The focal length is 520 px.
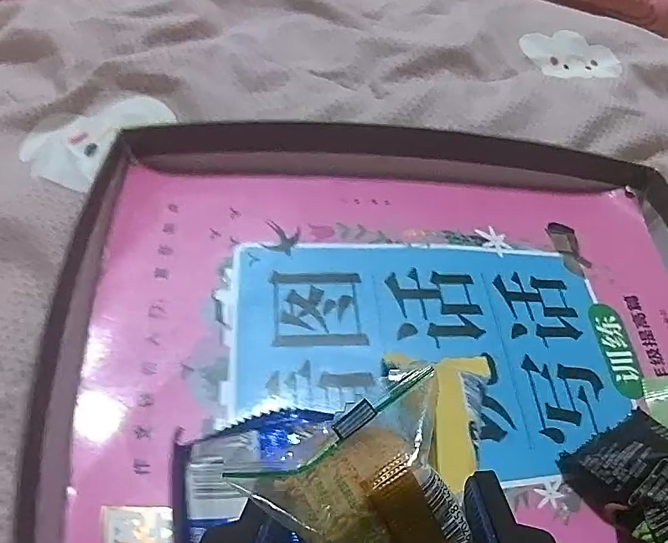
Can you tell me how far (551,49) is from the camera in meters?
0.394

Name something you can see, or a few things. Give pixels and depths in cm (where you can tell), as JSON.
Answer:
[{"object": "clear green-edged snack packet", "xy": [370, 514]}, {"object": "dark-rimmed tray", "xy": [59, 312], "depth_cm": 16.7}, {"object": "black packet", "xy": [646, 480], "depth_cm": 14.6}, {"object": "bright pink book", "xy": [194, 296], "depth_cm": 20.6}]

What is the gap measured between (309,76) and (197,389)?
220 mm

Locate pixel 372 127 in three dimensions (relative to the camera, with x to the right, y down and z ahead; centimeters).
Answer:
(1.8, -7.2, 25.0)

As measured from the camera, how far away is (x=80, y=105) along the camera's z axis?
28.0 cm

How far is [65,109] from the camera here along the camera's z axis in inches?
10.89

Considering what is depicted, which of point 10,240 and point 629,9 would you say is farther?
point 629,9

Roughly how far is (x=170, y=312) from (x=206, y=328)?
0.017 meters

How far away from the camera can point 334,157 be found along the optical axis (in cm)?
25.8

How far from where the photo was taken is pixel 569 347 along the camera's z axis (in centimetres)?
20.8

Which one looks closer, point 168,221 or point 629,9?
point 168,221

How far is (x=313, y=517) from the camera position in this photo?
90mm

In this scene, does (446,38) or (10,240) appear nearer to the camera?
(10,240)

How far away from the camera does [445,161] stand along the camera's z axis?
10.43 inches

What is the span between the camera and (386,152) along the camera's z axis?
25.9 cm

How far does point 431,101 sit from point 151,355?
0.734 feet

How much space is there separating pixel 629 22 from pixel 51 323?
0.796 meters

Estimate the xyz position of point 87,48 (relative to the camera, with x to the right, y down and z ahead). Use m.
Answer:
(-0.170, -0.158, 0.305)
